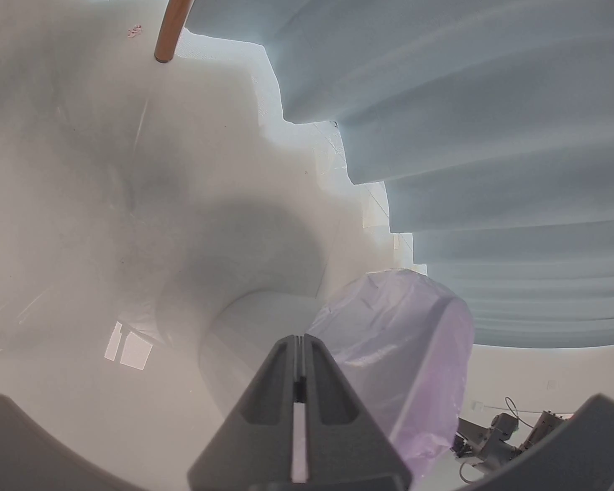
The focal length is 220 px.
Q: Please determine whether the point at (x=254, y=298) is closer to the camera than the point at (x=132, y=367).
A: No
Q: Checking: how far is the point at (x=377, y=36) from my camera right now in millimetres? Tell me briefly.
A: Depth: 167 millimeters.
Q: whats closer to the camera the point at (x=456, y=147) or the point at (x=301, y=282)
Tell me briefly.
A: The point at (x=456, y=147) is closest.
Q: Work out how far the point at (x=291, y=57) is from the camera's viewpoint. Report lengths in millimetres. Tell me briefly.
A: Depth: 250 millimeters.
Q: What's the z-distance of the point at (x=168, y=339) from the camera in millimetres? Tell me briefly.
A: The point at (x=168, y=339) sits about 216 millimeters away.
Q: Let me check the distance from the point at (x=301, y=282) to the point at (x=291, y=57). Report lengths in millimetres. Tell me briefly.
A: Around 355 millimeters, point to point.
